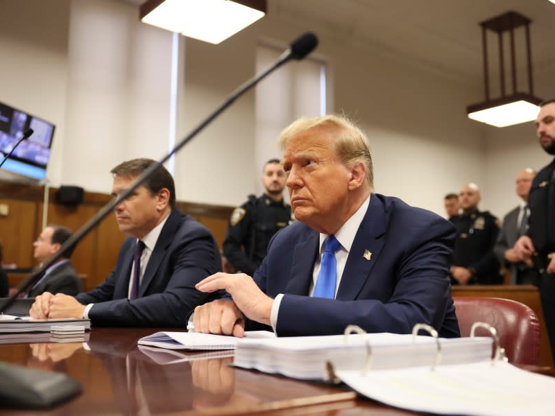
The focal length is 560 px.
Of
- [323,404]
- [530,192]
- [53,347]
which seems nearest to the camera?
[323,404]

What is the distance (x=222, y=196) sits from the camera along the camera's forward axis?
706 cm

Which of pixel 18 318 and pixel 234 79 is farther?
pixel 234 79

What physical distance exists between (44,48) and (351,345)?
609 cm

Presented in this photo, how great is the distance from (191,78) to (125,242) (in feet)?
14.7

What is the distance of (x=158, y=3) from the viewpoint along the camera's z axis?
484cm

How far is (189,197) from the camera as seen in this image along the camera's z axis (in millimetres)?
6805

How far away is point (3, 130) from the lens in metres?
5.32

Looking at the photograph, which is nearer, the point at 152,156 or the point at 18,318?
the point at 18,318

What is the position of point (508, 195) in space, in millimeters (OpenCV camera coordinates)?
(4003, -223, 9705)

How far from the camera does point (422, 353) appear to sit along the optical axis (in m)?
0.76

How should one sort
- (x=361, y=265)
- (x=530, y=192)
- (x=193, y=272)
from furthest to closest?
(x=530, y=192) → (x=193, y=272) → (x=361, y=265)

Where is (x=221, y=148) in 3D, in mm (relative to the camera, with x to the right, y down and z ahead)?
(-703, -747, 7076)

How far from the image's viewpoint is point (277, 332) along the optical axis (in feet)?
4.04

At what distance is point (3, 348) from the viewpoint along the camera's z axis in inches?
46.4

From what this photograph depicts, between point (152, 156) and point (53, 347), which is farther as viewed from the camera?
point (152, 156)

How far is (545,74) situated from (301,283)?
9.09m

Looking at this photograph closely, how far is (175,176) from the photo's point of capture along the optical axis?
672 cm

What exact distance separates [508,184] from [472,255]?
4158mm

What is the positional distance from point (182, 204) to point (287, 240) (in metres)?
4.96

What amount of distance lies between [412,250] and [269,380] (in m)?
0.82

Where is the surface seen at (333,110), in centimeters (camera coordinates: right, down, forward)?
(81, -140, 808)

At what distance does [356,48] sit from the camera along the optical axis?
27.8 ft
